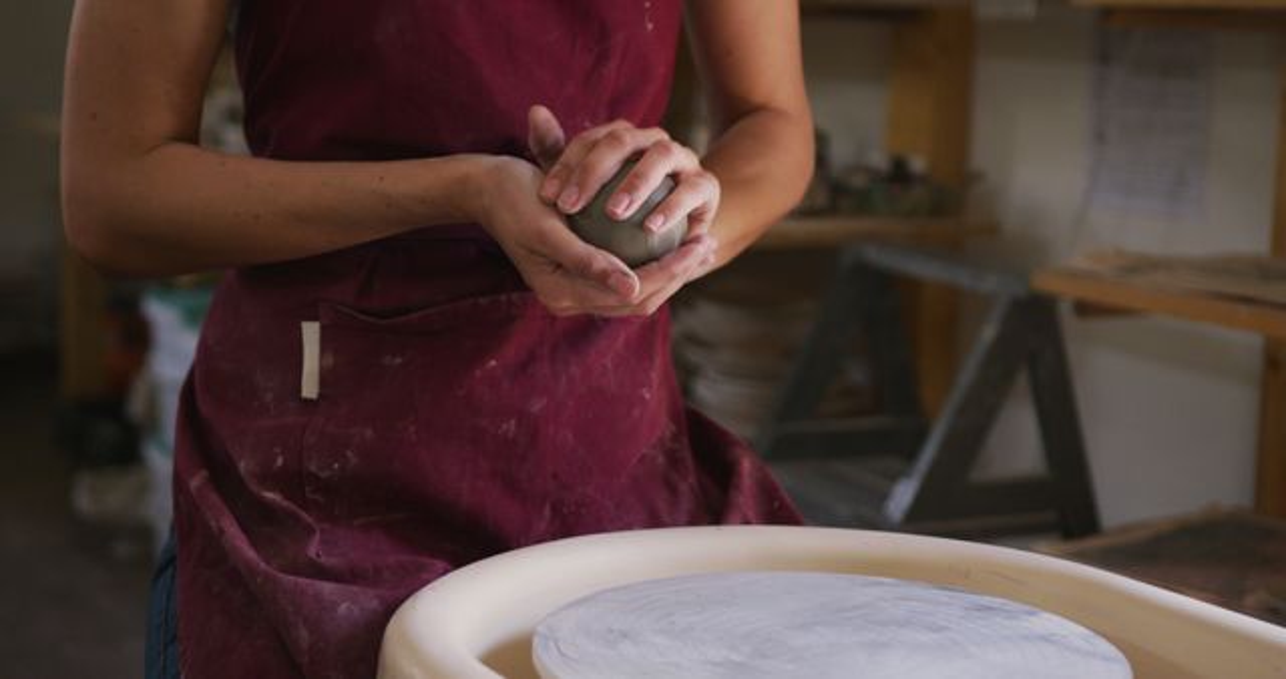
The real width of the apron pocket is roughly 0.7ft.
